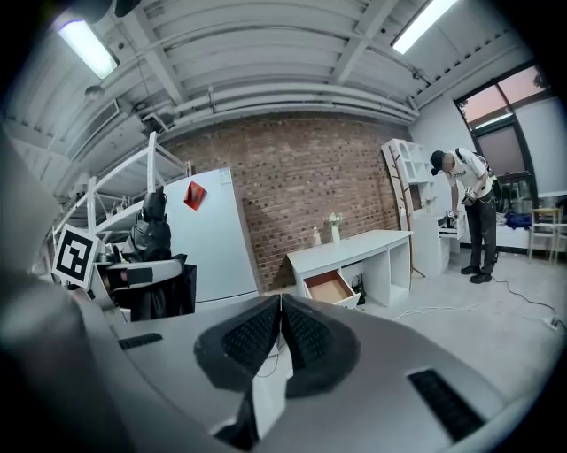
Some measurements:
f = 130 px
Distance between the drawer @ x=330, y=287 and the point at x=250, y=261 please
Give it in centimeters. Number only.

64.5

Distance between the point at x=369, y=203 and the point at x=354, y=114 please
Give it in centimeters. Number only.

141.4

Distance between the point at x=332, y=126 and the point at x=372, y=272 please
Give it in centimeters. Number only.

188.2

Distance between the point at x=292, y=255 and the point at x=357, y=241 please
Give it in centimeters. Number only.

65.8

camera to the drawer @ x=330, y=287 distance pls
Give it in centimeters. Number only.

95.4

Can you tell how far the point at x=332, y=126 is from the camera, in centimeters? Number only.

148.7

